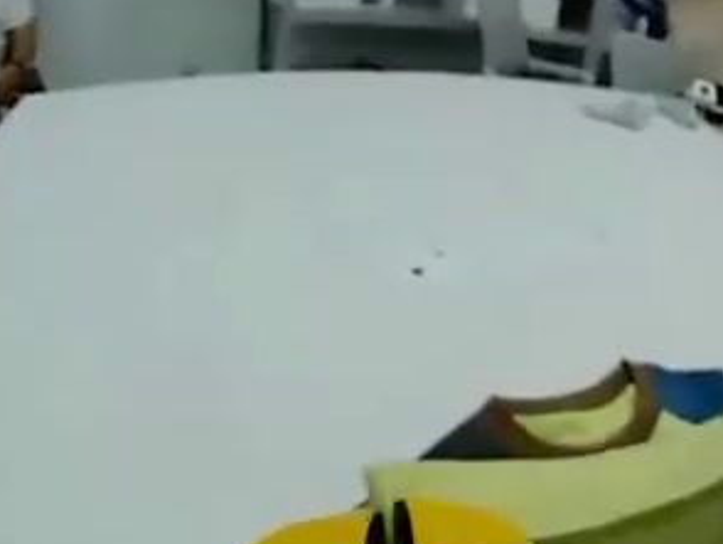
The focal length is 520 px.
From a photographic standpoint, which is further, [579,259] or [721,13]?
[721,13]

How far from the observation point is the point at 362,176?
1.824 ft

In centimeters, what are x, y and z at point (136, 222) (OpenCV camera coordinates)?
(-20.7, -4.4, 44.8)

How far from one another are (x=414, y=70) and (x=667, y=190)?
2.14 metres

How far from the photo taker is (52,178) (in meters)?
0.51

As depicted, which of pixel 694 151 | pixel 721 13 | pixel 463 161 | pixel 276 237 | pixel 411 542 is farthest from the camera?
pixel 721 13

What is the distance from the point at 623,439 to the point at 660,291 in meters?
0.20

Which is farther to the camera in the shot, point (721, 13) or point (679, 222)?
point (721, 13)

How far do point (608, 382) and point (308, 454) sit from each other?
8.26 inches

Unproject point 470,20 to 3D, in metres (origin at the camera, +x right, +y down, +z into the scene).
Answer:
(0.458, -1.063, 2.004)

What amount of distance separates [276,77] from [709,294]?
72.8 centimetres

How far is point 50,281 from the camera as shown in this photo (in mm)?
369

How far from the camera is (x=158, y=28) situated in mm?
2117

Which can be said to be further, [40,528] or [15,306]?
[15,306]

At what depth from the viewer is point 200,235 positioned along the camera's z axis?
0.44 metres

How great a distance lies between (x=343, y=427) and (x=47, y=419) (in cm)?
18.2

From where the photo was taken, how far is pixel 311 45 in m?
2.30

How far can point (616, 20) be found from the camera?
105.23 inches

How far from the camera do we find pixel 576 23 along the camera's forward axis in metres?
2.50

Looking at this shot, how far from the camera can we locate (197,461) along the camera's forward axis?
26.4 centimetres

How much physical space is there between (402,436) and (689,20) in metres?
1.61

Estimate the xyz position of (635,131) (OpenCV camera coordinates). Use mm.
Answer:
(501, -256, 840)

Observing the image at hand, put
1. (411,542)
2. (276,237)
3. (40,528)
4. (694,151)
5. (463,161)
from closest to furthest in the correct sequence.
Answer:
(411,542)
(40,528)
(276,237)
(463,161)
(694,151)
